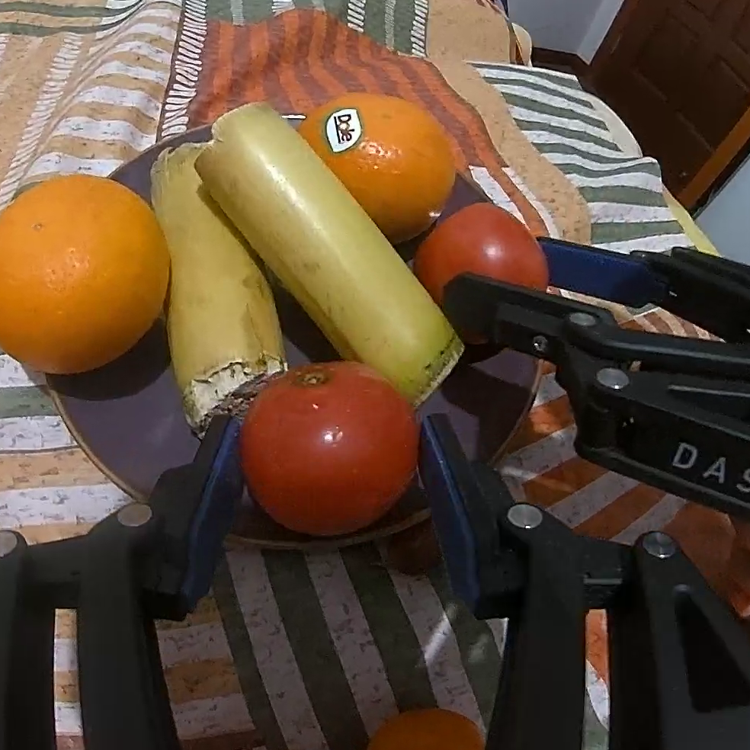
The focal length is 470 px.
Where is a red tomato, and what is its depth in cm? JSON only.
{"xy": [331, 436], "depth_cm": 10.1}
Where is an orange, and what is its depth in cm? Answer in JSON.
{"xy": [72, 267], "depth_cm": 11.0}
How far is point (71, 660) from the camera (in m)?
0.09
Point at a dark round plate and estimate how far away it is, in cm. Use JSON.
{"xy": [123, 408], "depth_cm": 13.6}
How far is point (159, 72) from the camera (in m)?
0.23
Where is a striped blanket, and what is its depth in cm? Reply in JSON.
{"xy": [305, 633], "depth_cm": 11.4}
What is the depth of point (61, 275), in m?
0.11
